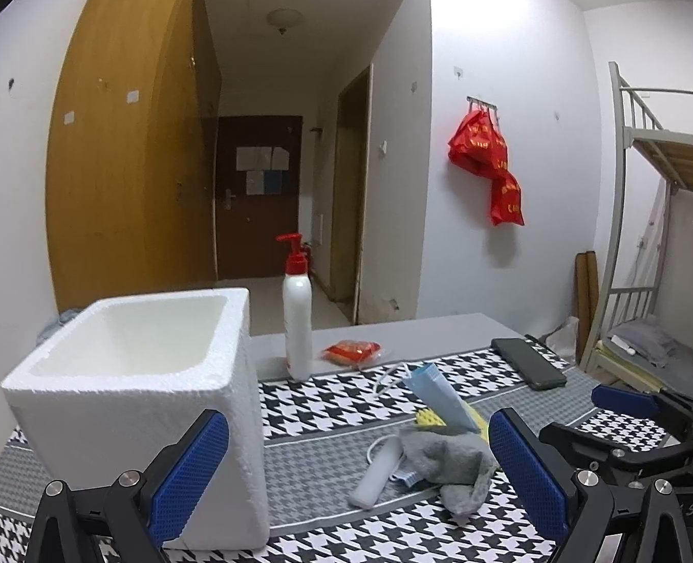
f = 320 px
Of the pair the surface at (411,277) and the surface at (359,479), the one farther out is the surface at (411,277).
The picture puts the surface at (329,95) at a depth of 3.0 m.
The distance from the camera to the surface at (560,421) is 0.3 m.
Comparing the surface at (166,420) and the surface at (209,139), the smaller distance from the camera belongs to the surface at (166,420).
In this image, the depth of the surface at (238,256) is roughly 3.8 m.
